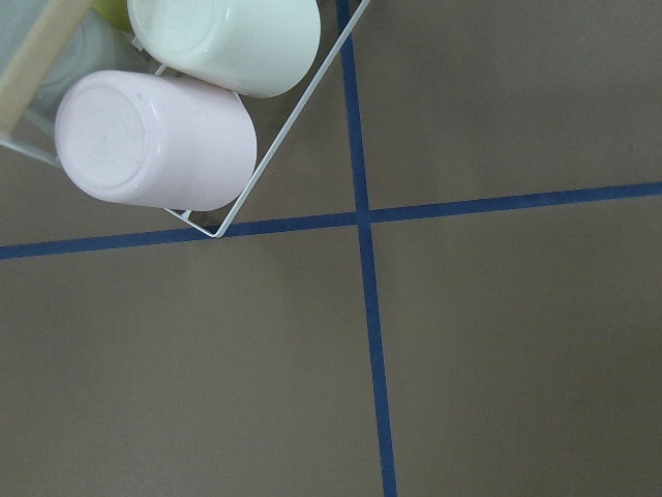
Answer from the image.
Tell me if the cup rack at (216, 234) is beyond 30 cm from the camera. (yes/no)
Answer: Yes.
Please report the distance between the lens and point (535, 246). Tell me briefly.
Answer: 36.4 cm from the camera.
Can you tell how far point (265, 19) is from the camera? Tell me briefly.
Answer: Roughly 23.1 cm.
